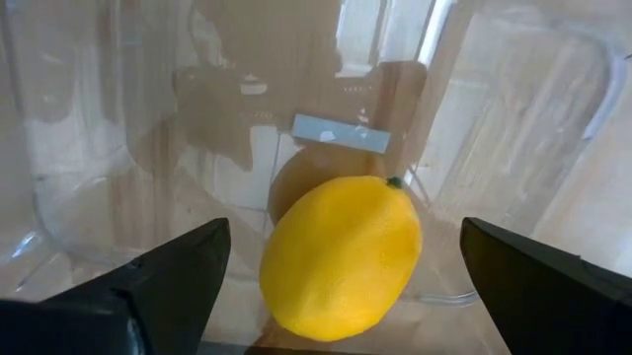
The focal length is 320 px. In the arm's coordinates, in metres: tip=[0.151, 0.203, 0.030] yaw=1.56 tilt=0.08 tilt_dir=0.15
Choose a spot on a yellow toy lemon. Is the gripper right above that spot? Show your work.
Yellow toy lemon: at (340, 257)
Spot straight below the gripper: (346, 233)
Gap right in the image ≈ -0.003 m
Gap up in the image ≈ -0.001 m
Image right, in the arm's axes = (cos(yaw), sin(yaw)) = (cos(1.56), sin(1.56)) = (0.011, 1.000)
Image up, in the arm's axes = (-sin(yaw), cos(yaw)) = (-1.000, 0.011)
Move = gap right × image right + gap up × image up = -0.003 × (0.011, 1.000) + (-0.001) × (-1.000, 0.011) = (0.001, -0.003) m
New position = tip + move = (0.151, 0.203) + (0.001, -0.003) = (0.152, 0.200) m
Length of the move = √(0.001² + (-0.003)²) = 0.003 m
Lined up (within 0.02 m)? 0.003 < 0.02, so yes
